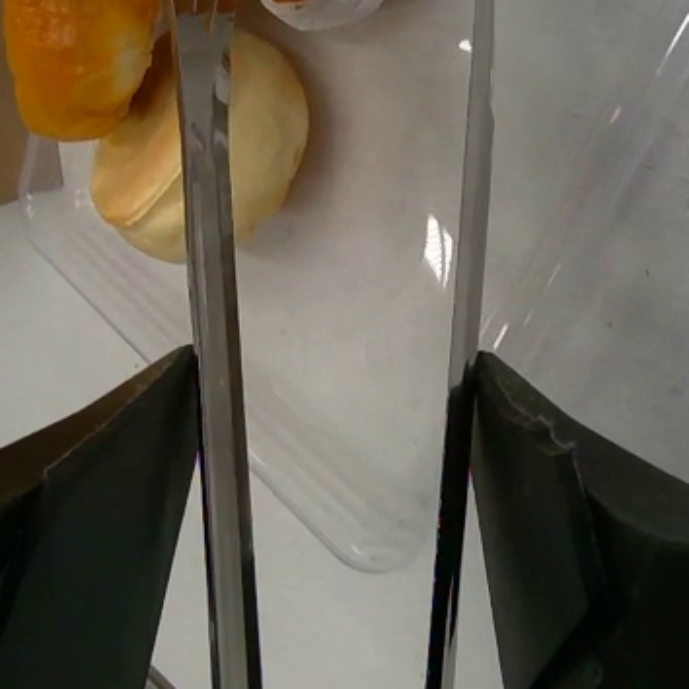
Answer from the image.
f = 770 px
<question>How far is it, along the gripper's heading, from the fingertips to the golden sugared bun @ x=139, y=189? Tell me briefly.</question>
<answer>The gripper's remaining advance to be level with the golden sugared bun @ x=139, y=189 is 7.9 centimeters.</answer>
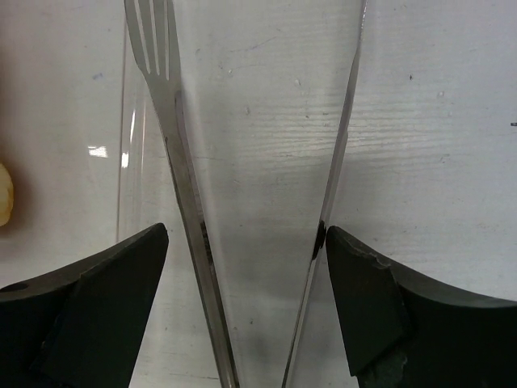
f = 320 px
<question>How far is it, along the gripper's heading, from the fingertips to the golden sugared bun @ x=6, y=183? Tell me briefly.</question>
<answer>The gripper's remaining advance to be level with the golden sugared bun @ x=6, y=183 is 4.8 centimeters.</answer>
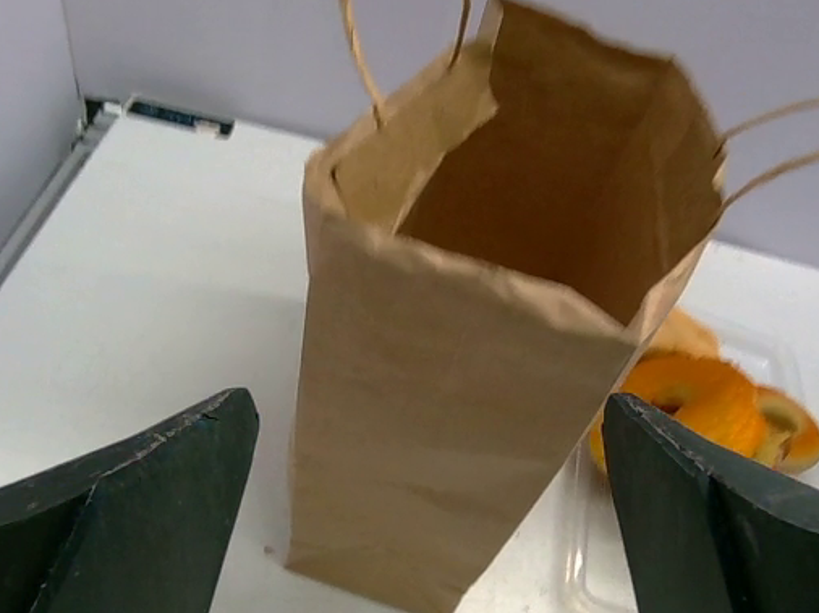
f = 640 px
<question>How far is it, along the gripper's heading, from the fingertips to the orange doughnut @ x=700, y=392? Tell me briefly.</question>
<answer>The gripper's remaining advance to be level with the orange doughnut @ x=700, y=392 is 20.2 centimeters.</answer>
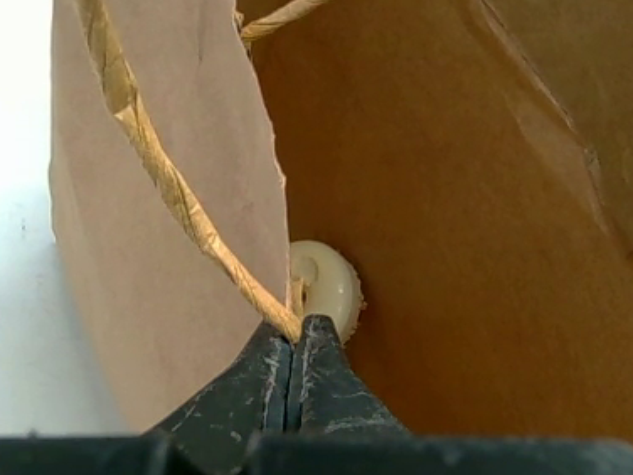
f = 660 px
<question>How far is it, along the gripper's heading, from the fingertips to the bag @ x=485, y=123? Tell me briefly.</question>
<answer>The gripper's remaining advance to be level with the bag @ x=485, y=123 is 12.1 centimeters.</answer>
